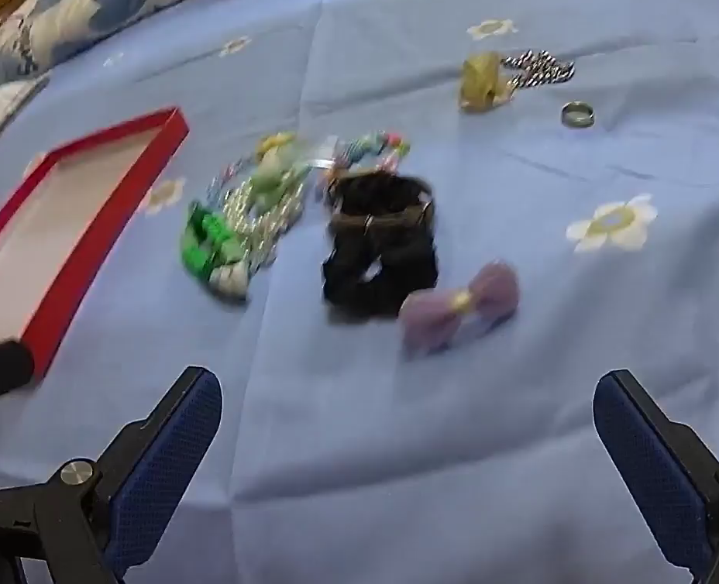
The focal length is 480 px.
The photo places pixel (x=424, y=3) at a depth of 47.1 cm.
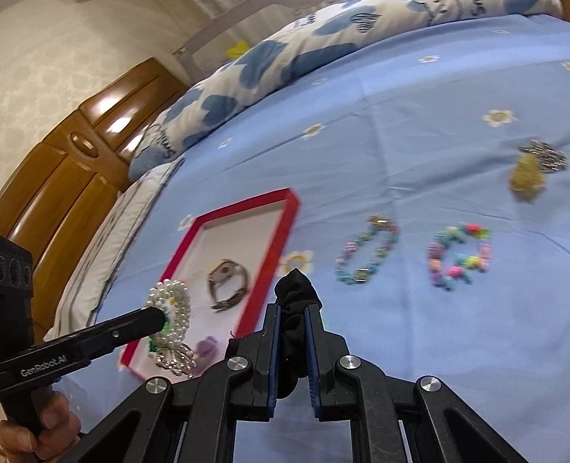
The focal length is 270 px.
The photo places pixel (x=181, y=390) at a depth of 6.7 cm.
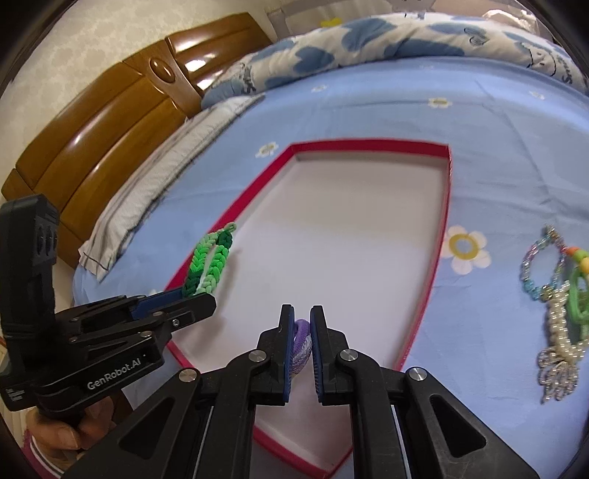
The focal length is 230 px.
The photo places pixel (x=280, y=269) at a depth of 19.6 cm.
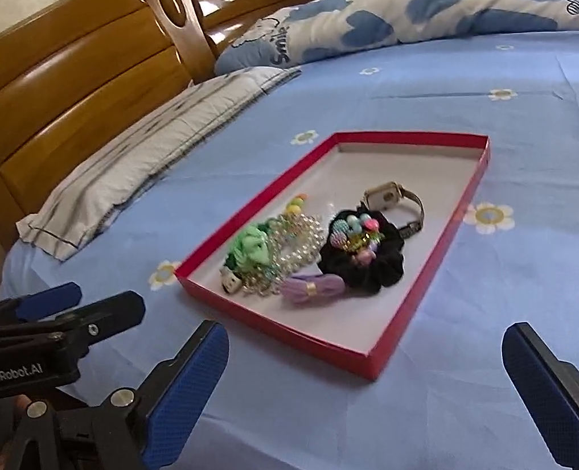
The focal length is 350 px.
The photo places pixel (x=369, y=391) at a depth of 18.8 cm.
